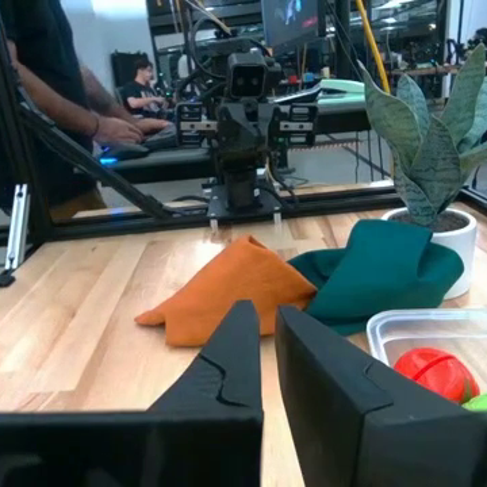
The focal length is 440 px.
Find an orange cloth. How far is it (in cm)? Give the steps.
Position in the image: (245, 275)
Edge pixels: (178, 346), (284, 263)
Apparent size = √((284 - 178)² + (346 - 263)²) = 135 px
True size ≈ 13.2 cm
Depth = focal length · true size / apparent size = 440 · 13.2 / 135 = 43.0 cm
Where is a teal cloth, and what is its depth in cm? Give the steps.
Position in the image: (392, 271)
Edge pixels: (318, 290), (447, 247)
Apparent size = √((447 - 318)² + (290 - 247)²) = 136 px
True size ≈ 12.2 cm
Depth = focal length · true size / apparent size = 440 · 12.2 / 136 = 39.5 cm
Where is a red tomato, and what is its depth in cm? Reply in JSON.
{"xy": [429, 365], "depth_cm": 28.6}
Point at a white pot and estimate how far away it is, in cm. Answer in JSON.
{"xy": [459, 238], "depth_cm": 43.6}
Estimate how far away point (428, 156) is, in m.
0.412
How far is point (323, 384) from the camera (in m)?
0.070
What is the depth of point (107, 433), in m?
0.036
